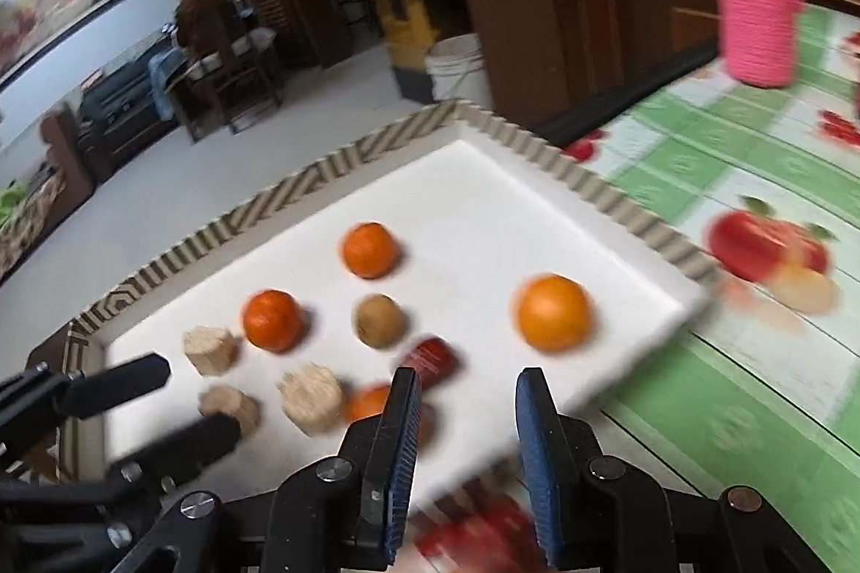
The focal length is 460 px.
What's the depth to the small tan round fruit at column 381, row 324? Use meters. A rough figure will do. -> 0.21 meters
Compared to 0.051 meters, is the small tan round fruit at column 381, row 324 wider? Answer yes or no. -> No
